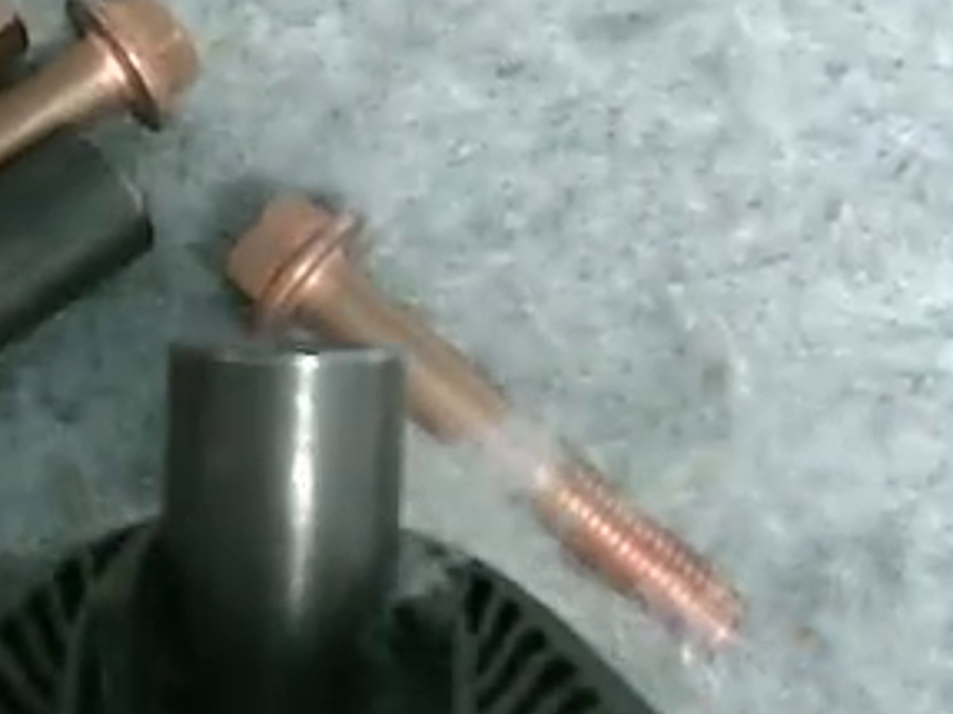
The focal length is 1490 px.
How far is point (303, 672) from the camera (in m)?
0.116
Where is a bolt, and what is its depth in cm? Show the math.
Pixel: (293, 264)
Edges: (257, 222), (660, 617)
Size in pixels = √((660 − 257)² + (617 − 222)²) = 564 px
Physical size ≈ 6.4 cm
Depth = focal length × physical size ÷ size in pixels = 1490 × 6.4 ÷ 564 = 16.9 cm
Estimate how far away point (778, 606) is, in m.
0.173
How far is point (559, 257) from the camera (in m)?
0.188
